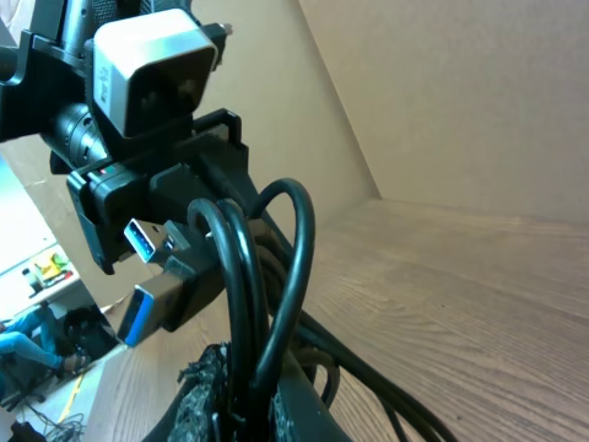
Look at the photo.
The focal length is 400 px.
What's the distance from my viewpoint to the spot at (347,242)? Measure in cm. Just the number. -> 89.8
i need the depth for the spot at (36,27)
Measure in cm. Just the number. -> 21.9
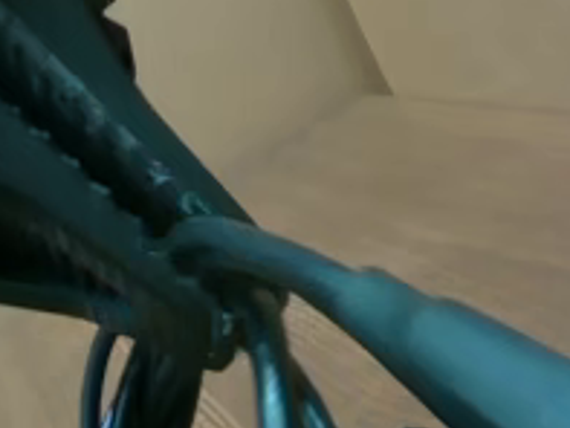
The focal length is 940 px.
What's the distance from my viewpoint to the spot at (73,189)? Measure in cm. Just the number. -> 14.0
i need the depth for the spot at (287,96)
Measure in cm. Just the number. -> 107.0
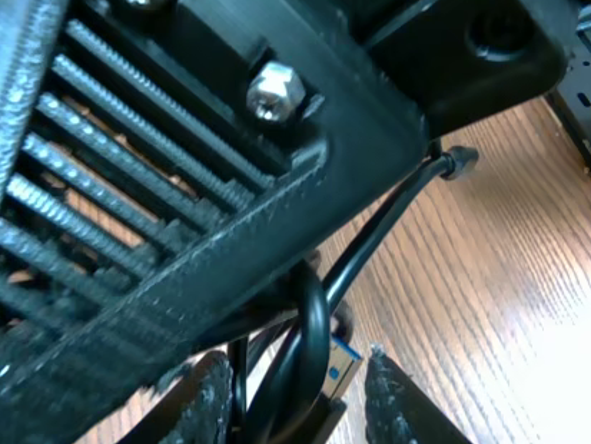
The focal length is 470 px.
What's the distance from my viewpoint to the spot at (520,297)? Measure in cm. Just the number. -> 34.6
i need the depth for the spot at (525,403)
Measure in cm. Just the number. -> 31.5
